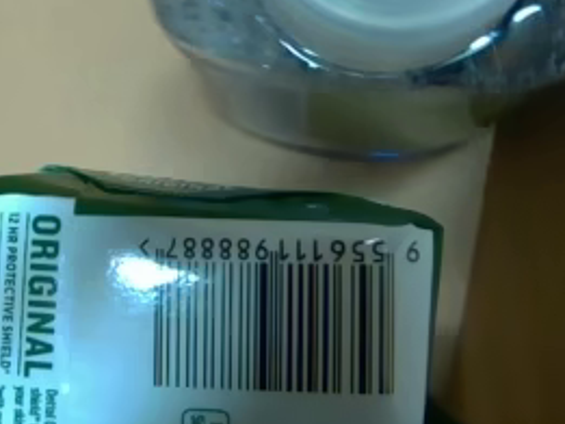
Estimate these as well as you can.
Quick one: the surface at (206,316) or the surface at (511,96), which is farther out from the camera?
The surface at (511,96)
Distance from the surface at (107,9) to the surface at (293,53)?
About 4.9 in
Please report the distance between the lens and the surface at (195,396).
About 2.9 in
Seen from the camera, which is farther off, the surface at (293,53) or the surface at (107,9)?
The surface at (107,9)
Compute the norm of the vector from the surface at (206,316) to the surface at (70,210).
About 0.7 in
is the surface at (408,245) closer than 4 in to the camera
Yep
